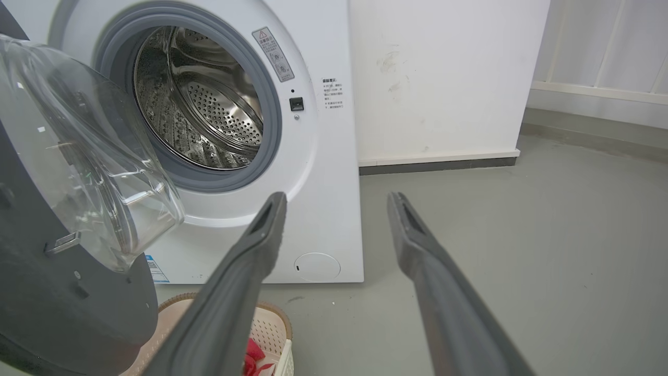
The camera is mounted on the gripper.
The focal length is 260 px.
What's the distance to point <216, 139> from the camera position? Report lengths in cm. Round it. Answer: 87 cm.
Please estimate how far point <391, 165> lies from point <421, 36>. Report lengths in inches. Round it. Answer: 19 in.
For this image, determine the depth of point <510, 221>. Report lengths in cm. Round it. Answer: 82 cm.
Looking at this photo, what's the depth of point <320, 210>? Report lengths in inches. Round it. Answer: 21 in.
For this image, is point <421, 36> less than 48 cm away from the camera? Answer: No.
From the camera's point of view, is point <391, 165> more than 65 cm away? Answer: Yes.
